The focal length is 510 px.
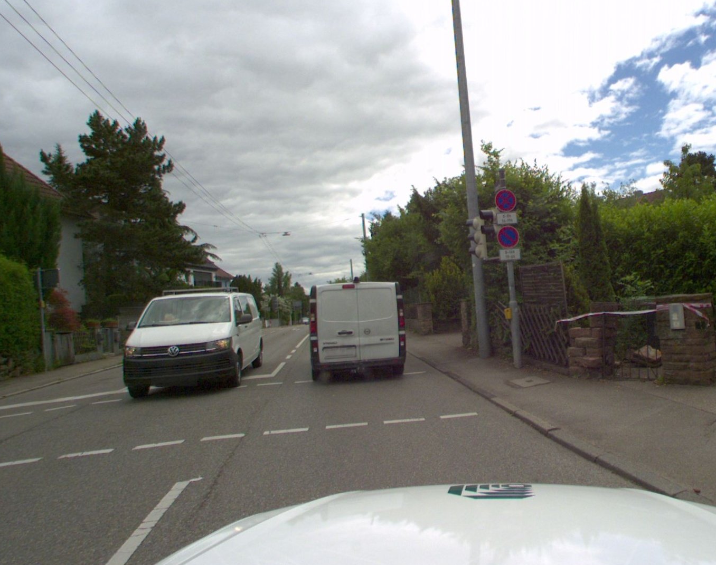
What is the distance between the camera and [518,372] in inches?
343

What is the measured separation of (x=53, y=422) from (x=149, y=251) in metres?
25.8

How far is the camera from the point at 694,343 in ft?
19.5

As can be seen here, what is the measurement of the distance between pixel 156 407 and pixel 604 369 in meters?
7.14

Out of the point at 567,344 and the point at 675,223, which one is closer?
the point at 567,344

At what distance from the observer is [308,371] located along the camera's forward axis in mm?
12054

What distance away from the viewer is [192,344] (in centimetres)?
1020

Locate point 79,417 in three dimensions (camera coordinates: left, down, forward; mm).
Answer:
(4048, 2050, 9139)

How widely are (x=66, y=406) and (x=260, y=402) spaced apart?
425 centimetres

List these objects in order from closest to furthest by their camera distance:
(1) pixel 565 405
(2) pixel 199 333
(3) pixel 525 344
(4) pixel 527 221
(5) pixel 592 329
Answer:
(1) pixel 565 405
(5) pixel 592 329
(3) pixel 525 344
(2) pixel 199 333
(4) pixel 527 221

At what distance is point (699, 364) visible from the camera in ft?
19.3

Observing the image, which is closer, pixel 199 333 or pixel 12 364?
pixel 199 333

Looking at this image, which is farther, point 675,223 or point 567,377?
point 675,223

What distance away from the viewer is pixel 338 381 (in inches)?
403

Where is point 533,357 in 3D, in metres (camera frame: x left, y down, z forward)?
(-3.37, 1.43, 9.26)

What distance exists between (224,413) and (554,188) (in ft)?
29.2

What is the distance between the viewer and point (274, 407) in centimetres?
818

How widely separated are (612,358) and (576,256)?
11.4 ft

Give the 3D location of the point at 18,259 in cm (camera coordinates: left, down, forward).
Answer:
(1086, -74, 2060)

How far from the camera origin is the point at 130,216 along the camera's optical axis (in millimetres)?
31253

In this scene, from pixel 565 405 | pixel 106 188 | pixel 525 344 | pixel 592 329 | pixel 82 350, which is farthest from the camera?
pixel 106 188

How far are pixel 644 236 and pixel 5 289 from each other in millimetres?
17335

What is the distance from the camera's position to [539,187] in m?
12.4
